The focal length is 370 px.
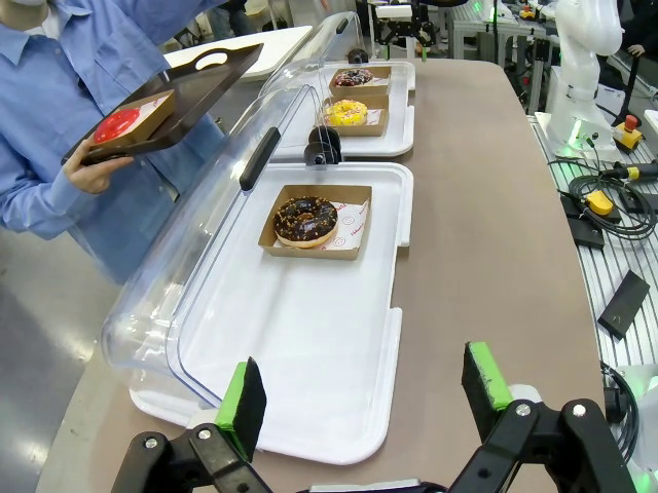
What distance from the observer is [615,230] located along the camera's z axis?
0.60 meters

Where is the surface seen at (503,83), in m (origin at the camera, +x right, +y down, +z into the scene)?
(0.451, -0.432, 0.822)

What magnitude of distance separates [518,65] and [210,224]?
2.89 metres

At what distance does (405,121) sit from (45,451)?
6.186 ft

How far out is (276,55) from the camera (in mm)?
1230

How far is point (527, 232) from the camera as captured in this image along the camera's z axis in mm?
490

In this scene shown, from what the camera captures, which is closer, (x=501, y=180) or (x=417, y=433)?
(x=417, y=433)

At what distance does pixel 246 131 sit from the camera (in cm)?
40.0

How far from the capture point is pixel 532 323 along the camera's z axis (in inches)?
15.64

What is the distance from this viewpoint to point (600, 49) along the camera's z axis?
59.6cm

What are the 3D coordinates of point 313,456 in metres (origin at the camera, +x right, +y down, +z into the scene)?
(-0.014, 0.194, 0.315)

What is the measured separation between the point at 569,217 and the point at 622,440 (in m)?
0.47

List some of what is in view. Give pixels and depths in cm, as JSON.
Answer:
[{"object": "emergency stop button", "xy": [629, 126], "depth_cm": 76.2}, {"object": "chocolate nut donut", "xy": [306, 220], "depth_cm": 52.5}]

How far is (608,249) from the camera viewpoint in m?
0.61

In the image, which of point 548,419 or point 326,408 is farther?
point 326,408

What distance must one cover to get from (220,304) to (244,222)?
0.15m

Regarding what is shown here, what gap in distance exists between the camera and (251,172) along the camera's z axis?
1.076ft

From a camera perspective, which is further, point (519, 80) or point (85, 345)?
point (519, 80)
